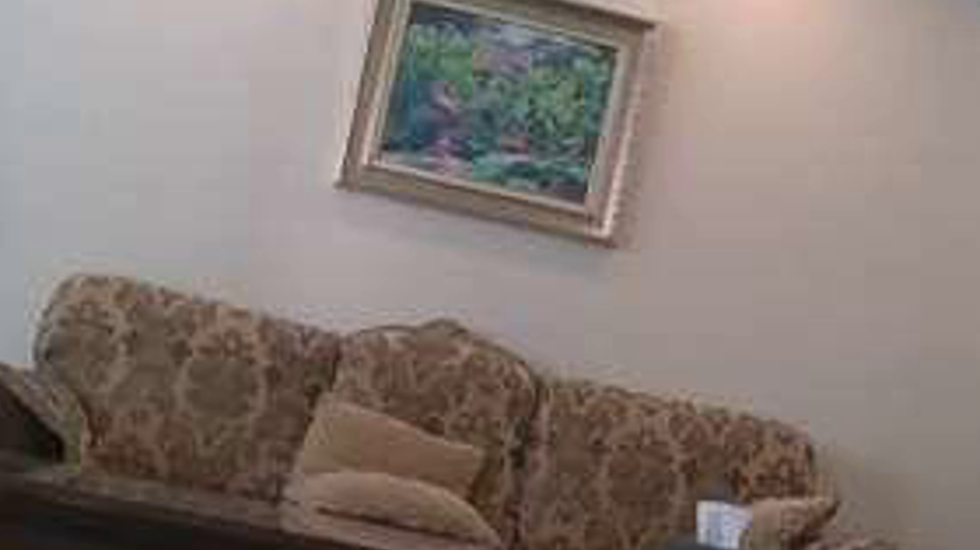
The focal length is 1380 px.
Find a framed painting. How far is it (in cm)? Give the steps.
Location: (502, 89)
Endpoints: (365, 73), (632, 131)
Span in the image = sqrt((632 - 365)**2 + (131 - 73)**2) = 273 px
Actual span ~ 77.7 cm
Depth = focal length * actual span / span in the image = 1380 * 77.7 / 273 = 392.8 cm
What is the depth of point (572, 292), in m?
3.945
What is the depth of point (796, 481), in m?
3.672
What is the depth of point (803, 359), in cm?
399.7
